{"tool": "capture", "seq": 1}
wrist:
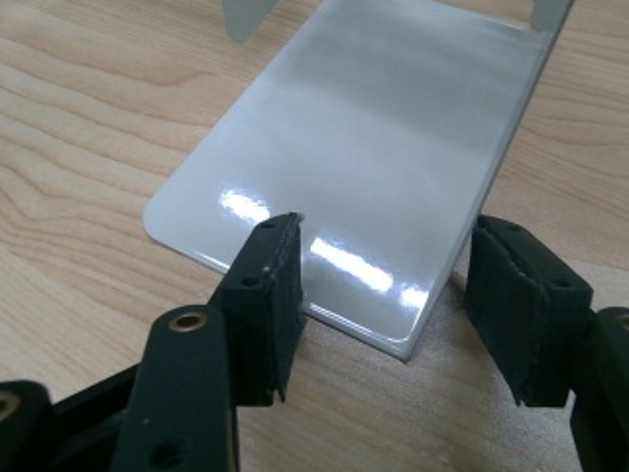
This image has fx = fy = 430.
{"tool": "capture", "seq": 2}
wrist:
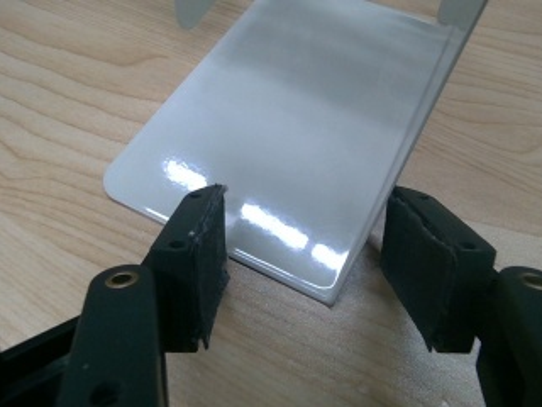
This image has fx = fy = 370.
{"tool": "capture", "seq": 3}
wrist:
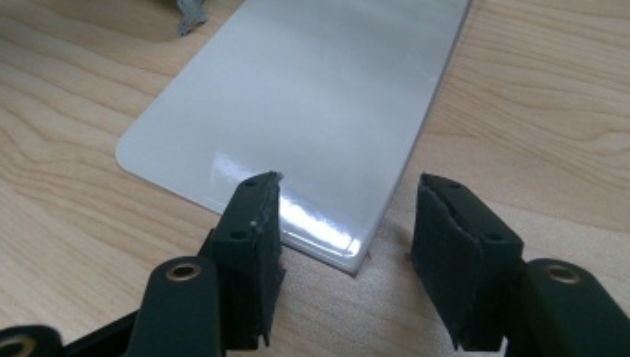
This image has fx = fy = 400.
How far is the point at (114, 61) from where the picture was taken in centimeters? ~15 cm
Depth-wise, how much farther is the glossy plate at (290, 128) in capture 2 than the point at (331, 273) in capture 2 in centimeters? ~3 cm
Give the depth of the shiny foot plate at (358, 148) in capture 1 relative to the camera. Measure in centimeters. ~13 cm
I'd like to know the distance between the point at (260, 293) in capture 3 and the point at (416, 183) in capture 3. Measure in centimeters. ~7 cm
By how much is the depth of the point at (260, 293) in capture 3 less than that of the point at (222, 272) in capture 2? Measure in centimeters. 3 cm
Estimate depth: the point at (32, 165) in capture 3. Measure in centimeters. ~12 cm
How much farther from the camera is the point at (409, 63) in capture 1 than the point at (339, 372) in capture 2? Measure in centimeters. 6 cm
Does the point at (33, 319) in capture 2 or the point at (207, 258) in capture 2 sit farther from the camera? the point at (33, 319) in capture 2
